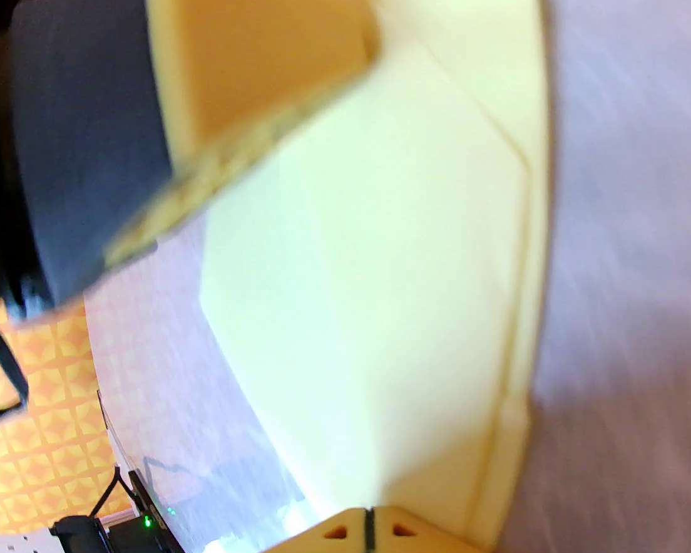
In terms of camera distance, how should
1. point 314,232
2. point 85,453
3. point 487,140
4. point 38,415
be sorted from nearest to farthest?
point 487,140
point 314,232
point 38,415
point 85,453

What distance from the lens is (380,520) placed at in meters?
0.08

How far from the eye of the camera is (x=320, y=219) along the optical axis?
90 mm

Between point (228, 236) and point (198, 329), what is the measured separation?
0.161ft

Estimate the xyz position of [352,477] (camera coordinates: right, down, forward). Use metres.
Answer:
(0.002, 0.049, 0.094)

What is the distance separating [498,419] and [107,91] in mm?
79

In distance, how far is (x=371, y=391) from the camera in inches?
3.34

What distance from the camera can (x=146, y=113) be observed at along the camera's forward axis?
0.162 ft

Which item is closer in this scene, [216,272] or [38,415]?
[216,272]

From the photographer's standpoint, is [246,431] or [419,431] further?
[246,431]

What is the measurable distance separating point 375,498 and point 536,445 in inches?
1.84

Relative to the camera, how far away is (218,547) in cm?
20.6

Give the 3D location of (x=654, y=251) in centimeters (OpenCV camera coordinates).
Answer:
(3.9, -0.4, 4.2)

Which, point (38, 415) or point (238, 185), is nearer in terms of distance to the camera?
point (238, 185)

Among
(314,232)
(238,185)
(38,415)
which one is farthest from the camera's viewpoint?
(38,415)

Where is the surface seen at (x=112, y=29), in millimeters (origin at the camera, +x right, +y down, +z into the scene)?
(-34, -37, 45)

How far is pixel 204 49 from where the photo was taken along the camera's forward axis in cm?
4.9

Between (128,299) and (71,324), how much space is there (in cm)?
42.2

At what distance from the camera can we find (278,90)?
5.8 cm

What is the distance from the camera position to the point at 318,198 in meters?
0.09

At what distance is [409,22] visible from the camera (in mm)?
65

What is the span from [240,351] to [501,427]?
0.09m

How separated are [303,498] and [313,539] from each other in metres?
0.05
